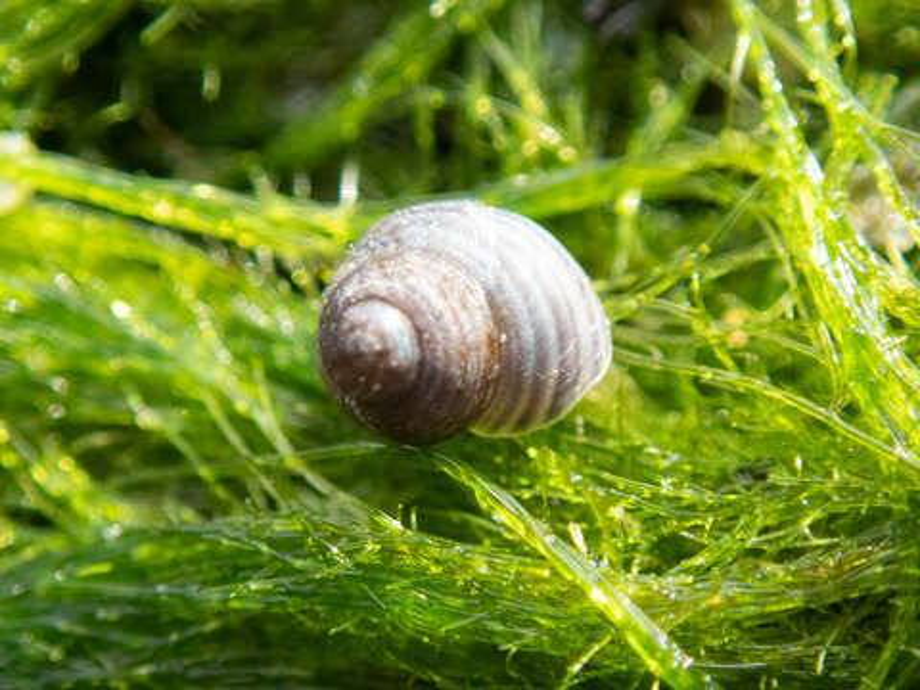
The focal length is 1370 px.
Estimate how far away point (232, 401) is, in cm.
7.2
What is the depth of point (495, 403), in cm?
6.4
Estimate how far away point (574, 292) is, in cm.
6.5
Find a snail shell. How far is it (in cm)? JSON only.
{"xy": [460, 324], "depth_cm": 6.1}
